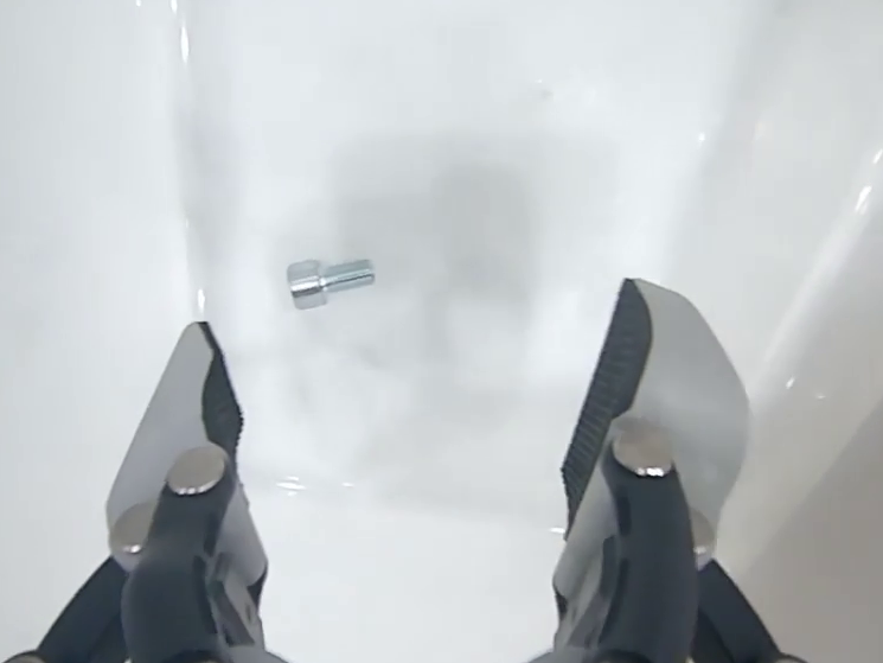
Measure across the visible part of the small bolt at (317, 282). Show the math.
Real size ≈ 2.5 cm
Edge pixels: (288, 289), (373, 270)
Apparent size = √((373 - 288)² + (289 - 270)²) = 87 px
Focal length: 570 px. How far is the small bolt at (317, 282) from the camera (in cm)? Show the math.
Depth = focal length × real size / apparent size = 570 × 2.5 / 87 = 16.4 cm
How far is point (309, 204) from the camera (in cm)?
14.9
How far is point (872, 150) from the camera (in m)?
0.134
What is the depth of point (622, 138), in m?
0.137
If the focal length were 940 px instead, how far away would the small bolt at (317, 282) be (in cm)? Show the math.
Depth = focal length × real size / apparent size = 940 × 2.5 / 87 = 27.0 cm
